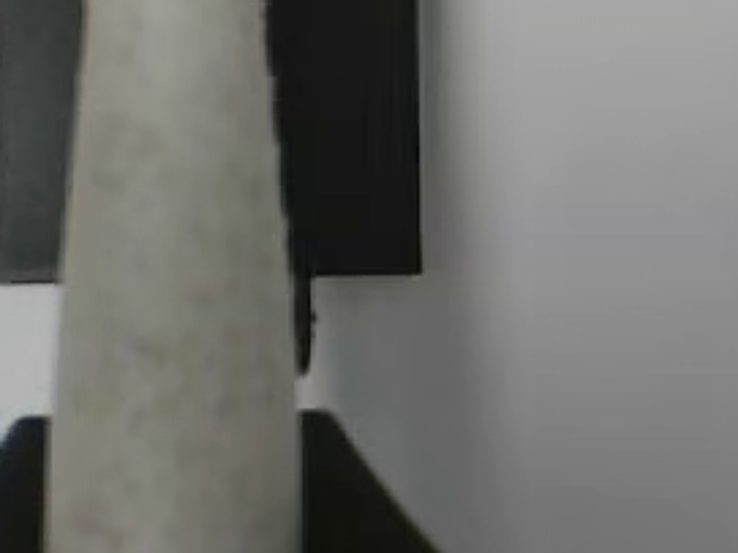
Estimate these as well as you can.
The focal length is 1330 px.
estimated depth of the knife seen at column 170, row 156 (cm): 8.8
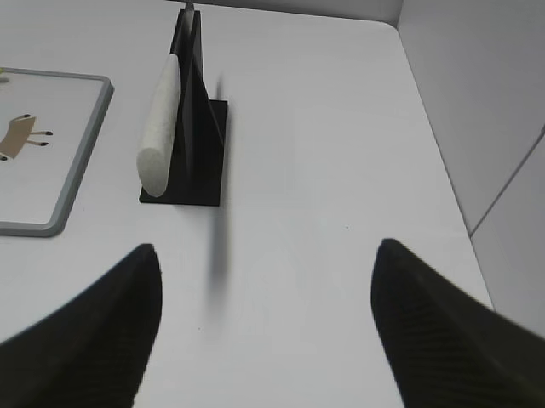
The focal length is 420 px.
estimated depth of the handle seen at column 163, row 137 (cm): 26.6
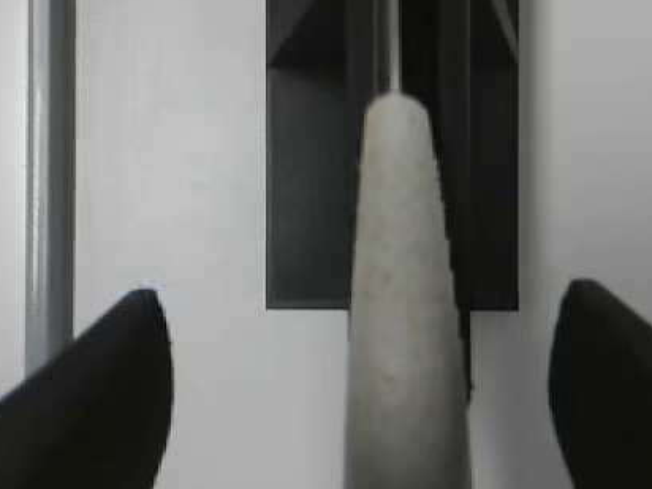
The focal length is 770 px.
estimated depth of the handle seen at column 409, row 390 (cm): 10.3
